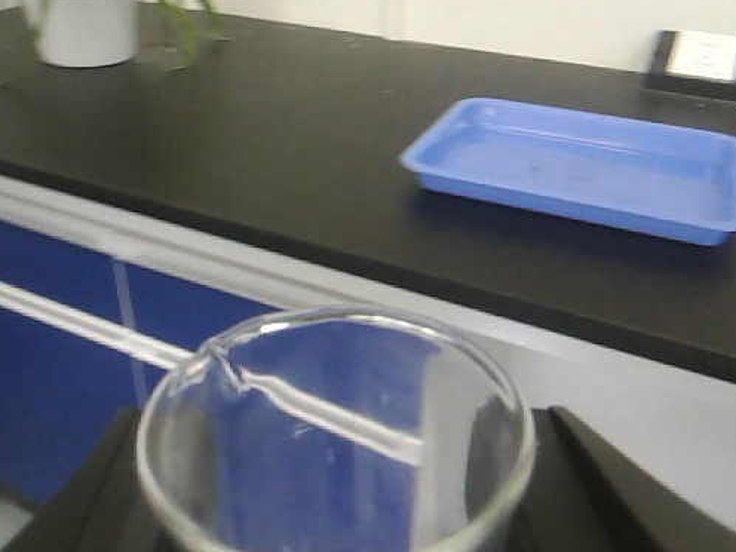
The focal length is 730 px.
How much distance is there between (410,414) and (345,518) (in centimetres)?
2.2

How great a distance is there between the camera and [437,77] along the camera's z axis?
1.101 m

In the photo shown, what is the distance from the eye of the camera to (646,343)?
22.48 inches

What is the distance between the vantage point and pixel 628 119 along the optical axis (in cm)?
97.0

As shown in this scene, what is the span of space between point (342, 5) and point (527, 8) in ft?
1.101

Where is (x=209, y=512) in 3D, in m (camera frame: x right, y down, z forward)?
(-0.025, 0.037, 0.114)

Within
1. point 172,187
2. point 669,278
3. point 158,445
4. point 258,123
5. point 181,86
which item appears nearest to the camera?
point 158,445

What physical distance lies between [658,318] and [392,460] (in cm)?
50.7

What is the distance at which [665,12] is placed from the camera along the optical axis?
112.6 cm

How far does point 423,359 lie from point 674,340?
0.489 meters

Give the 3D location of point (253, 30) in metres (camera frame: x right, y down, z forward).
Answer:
(-0.208, -0.445, 1.321)

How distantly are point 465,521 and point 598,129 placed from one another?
84.5cm

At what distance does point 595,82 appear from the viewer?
1.109 metres

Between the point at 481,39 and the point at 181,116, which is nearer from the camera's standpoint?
the point at 181,116

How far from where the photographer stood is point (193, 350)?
85.1 cm

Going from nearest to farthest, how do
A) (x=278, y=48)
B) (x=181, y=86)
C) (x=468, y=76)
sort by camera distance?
(x=181, y=86) < (x=468, y=76) < (x=278, y=48)

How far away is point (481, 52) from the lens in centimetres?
123.9

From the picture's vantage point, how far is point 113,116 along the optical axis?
36.51 inches

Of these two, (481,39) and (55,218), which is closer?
(55,218)

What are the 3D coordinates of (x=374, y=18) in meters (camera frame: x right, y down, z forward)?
(0.012, -0.462, 1.315)

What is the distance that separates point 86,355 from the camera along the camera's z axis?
3.117 feet

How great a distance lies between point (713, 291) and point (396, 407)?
56.2 cm

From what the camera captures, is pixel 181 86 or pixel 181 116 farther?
pixel 181 86
